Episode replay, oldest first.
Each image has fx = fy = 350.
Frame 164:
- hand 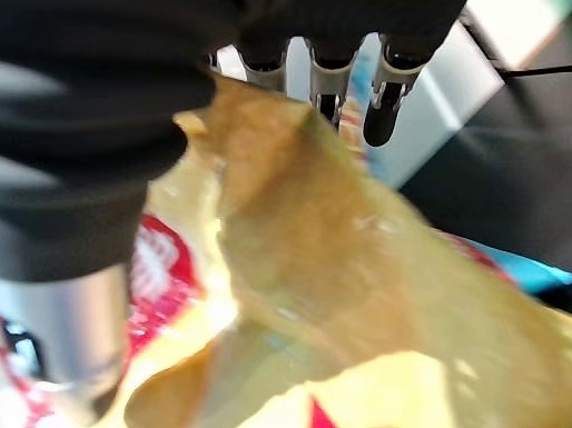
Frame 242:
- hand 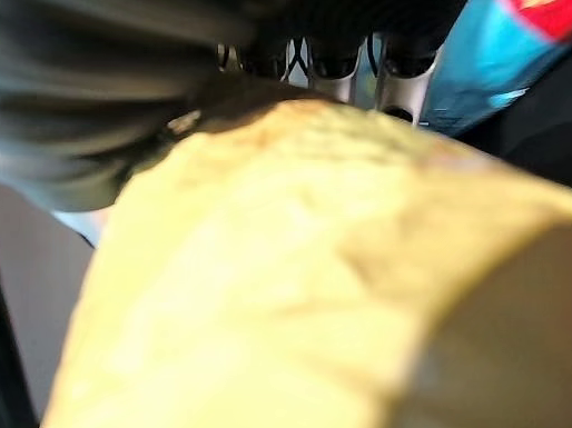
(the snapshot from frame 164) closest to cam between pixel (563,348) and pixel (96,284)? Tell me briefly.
Looks like pixel (96,284).
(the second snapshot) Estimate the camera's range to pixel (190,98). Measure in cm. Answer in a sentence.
That's 8.1 cm.
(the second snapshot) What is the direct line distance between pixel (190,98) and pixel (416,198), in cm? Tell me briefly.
roughly 5.4 cm
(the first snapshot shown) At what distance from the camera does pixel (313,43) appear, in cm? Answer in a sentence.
It's 11.5 cm away.
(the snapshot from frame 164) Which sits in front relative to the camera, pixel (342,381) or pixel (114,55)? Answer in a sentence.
Pixel (114,55) is closer.
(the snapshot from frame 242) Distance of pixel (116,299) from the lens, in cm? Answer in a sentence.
I'd say 6.9 cm.
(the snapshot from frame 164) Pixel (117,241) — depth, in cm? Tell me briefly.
6.5 cm, roughly.
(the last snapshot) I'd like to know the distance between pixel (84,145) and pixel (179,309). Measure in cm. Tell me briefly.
Looks like 3.9 cm.
